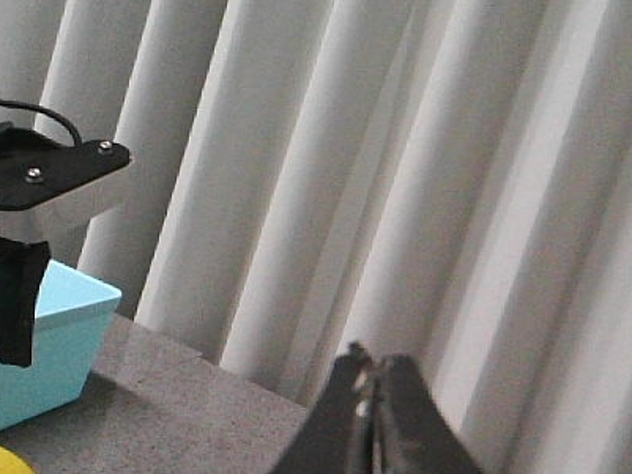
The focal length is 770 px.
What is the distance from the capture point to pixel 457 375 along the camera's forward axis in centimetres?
76.7

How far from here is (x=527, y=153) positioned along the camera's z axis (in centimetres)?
72.1

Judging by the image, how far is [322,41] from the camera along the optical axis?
2.589ft

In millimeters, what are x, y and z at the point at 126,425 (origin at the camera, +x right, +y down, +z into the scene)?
(-161, 161, 688)

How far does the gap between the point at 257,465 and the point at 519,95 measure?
0.421 m

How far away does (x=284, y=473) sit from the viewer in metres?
0.082

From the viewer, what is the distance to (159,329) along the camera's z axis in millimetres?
905

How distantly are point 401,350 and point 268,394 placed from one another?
0.147 metres

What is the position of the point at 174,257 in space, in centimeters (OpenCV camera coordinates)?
(-15.9, 2.2, 88.8)

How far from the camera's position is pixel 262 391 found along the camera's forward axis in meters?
0.830

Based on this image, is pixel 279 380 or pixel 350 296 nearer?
pixel 350 296

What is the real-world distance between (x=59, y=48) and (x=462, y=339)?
1.869ft

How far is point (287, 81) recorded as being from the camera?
850 mm

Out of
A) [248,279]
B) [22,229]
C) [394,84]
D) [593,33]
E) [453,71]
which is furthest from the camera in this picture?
[248,279]

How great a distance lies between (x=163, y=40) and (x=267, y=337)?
0.353m

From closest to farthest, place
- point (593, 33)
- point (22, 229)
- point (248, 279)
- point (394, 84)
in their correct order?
1. point (22, 229)
2. point (593, 33)
3. point (394, 84)
4. point (248, 279)

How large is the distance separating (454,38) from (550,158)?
146 mm

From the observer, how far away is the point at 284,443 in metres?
0.735

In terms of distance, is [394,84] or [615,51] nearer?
[615,51]

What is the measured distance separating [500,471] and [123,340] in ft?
1.367

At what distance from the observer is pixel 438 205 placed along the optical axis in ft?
2.506

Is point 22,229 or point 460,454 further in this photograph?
point 22,229

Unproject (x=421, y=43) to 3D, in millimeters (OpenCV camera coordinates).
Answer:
(108, -199, 779)
